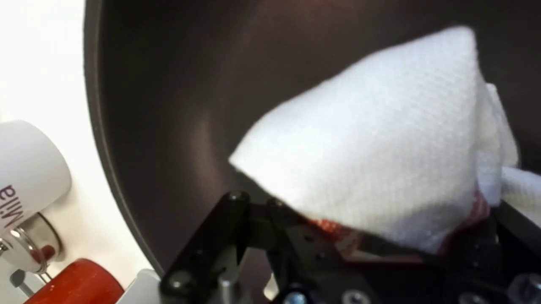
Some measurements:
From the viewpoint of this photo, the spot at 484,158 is 11.4 centimeters away.
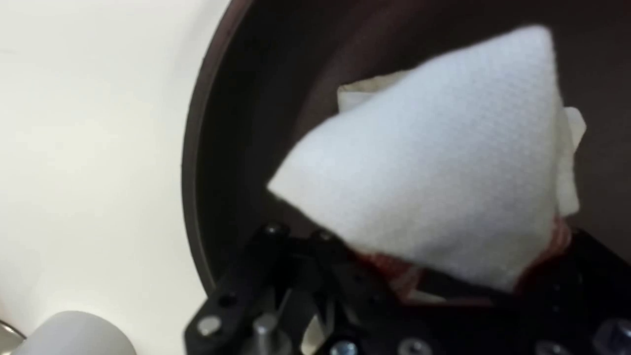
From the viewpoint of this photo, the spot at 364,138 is 11.9 centimeters away.
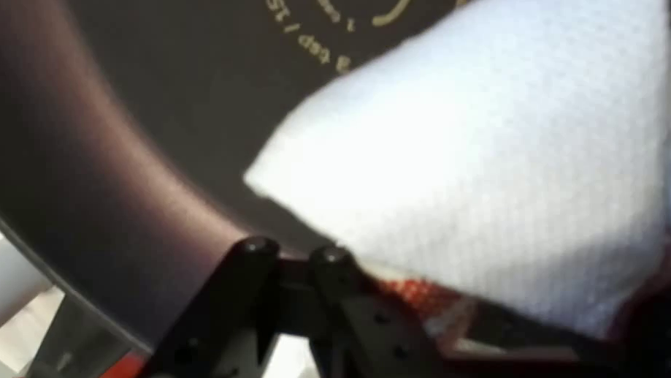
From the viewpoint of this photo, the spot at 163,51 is 19.5 centimeters away.
